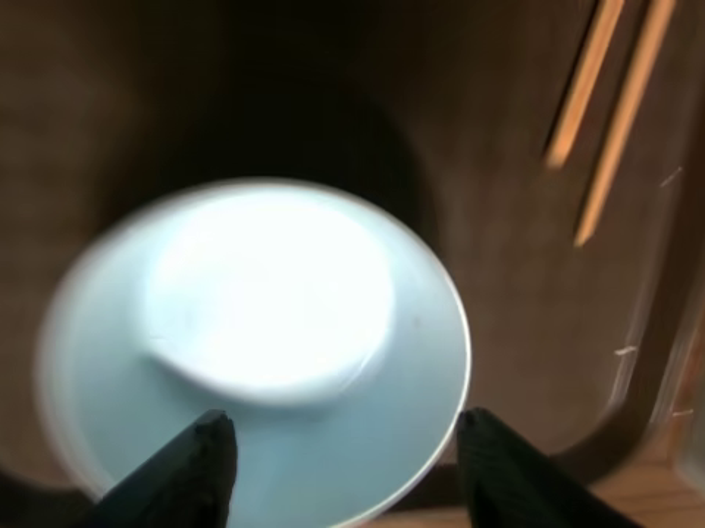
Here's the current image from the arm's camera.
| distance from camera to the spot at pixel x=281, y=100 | 16 centimeters |
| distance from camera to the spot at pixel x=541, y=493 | 6 centimeters |
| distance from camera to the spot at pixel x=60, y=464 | 19 centimeters |
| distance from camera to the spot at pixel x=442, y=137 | 17 centimeters |
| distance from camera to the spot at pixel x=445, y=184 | 18 centimeters |
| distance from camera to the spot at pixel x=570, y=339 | 21 centimeters |
